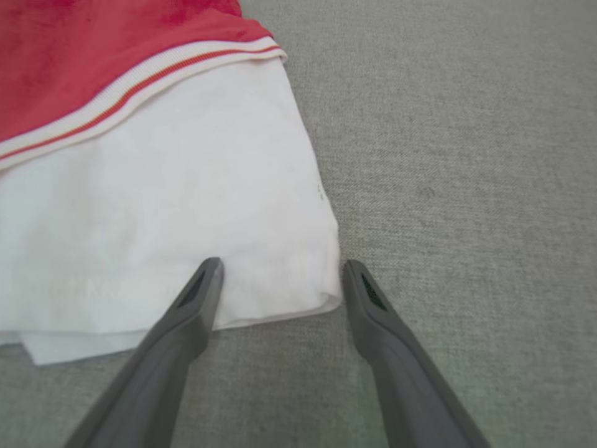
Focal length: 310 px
farther from camera: the point at (x=428, y=394) than the white sleeve at (x=138, y=218)?
A: Yes B: No
B
farther from camera: the point at (x=172, y=279) than the point at (x=563, y=214)?
A: Yes B: No
B
What's the distance to the point at (x=9, y=279) from the camera position?
A: 8.2 centimetres B: 5.5 centimetres
A
Judge whether the point at (x=505, y=362) lies more than 18 centimetres away from the camera.
A: Yes B: No
B
Need depth of the point at (x=377, y=229) from the camera.
A: 5.7 centimetres B: 20.6 centimetres C: 39.0 centimetres D: 10.8 centimetres
D
Compute the norm of the vector from the point at (x=377, y=229) to the white sleeve at (x=138, y=218).
A: 14.1 centimetres B: 8.1 centimetres C: 4.6 centimetres D: 24.7 centimetres
B
